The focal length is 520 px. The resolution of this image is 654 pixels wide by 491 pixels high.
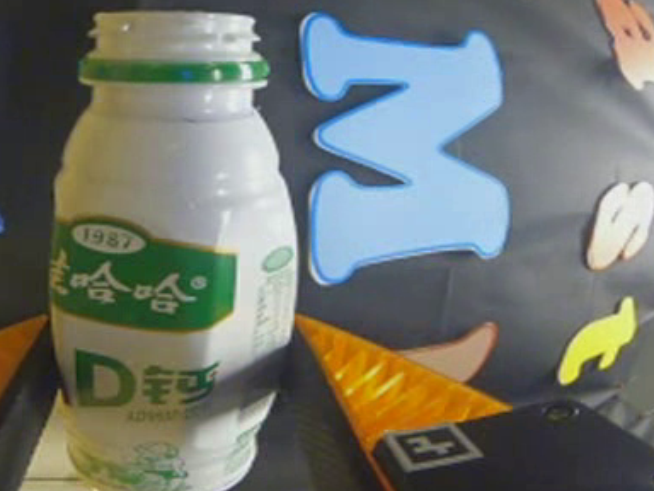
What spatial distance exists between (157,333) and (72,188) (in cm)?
3.8

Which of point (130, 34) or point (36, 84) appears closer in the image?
point (130, 34)

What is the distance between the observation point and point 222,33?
3.54 inches

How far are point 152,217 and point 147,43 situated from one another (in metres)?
0.038

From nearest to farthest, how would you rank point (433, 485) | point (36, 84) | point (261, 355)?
point (433, 485) < point (261, 355) < point (36, 84)

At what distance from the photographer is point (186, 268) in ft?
0.315

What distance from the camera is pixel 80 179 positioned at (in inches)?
3.58

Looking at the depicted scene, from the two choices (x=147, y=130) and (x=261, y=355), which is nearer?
(x=147, y=130)

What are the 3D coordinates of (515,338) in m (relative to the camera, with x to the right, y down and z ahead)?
(0.343, 0.190, 0.816)

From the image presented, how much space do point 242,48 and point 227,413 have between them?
0.097m

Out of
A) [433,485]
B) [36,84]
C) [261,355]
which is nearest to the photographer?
[433,485]

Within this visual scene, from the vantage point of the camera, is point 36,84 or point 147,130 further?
point 36,84

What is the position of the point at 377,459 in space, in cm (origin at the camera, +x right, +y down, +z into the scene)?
(1.4, 4.6, 8.8)

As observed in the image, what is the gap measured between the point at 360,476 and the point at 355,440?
11 millimetres

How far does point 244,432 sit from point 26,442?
59 millimetres

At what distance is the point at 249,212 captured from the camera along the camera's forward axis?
0.101 metres

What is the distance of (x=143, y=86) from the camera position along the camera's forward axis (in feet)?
0.284

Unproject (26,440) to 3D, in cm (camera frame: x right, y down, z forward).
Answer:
(-6.3, 5.6, 9.8)

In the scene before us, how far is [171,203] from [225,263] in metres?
0.018

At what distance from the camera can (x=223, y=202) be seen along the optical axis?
0.096 meters

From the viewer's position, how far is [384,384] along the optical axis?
12.0 cm

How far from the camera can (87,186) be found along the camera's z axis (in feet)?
0.296

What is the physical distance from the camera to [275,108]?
1.759 feet
